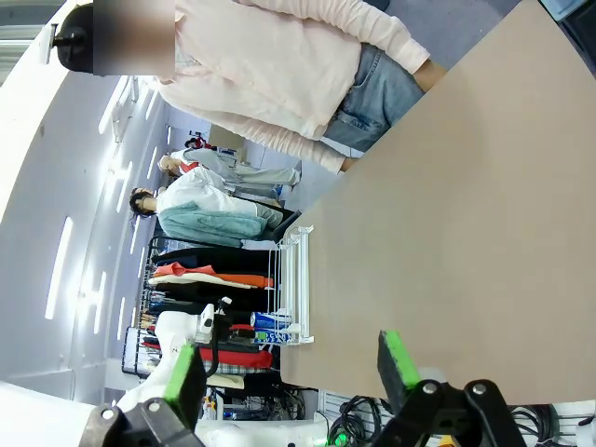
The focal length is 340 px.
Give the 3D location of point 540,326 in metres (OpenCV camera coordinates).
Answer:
(0.315, 0.125, 0.346)

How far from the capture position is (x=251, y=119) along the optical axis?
2.847 feet

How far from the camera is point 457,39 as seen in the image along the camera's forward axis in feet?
4.540

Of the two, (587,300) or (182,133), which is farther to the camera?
(182,133)

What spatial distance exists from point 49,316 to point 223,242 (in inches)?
81.86

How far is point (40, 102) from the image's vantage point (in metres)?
1.898

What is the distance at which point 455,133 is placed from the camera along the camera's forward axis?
551mm

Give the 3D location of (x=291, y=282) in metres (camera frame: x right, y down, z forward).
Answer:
(-0.027, 0.187, 1.193)

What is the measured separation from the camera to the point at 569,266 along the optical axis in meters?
0.320

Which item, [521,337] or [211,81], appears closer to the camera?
[521,337]

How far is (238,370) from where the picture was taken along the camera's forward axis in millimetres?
1644

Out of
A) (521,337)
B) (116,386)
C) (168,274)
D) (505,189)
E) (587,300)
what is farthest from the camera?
(116,386)

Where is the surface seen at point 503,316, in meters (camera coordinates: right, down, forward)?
(0.292, 0.123, 0.409)

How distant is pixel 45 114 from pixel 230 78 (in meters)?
2.394

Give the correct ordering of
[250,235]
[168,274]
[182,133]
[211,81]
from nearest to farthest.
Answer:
[211,81], [168,274], [250,235], [182,133]

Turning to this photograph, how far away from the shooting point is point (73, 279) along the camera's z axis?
9.586ft

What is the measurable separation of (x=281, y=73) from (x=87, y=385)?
4.068 m

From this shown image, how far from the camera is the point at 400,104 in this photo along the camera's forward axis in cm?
77.3

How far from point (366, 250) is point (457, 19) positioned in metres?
1.448

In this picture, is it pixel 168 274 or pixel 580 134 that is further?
pixel 168 274

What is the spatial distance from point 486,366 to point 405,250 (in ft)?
0.952

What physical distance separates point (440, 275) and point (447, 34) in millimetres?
1534

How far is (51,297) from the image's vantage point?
8.171 feet
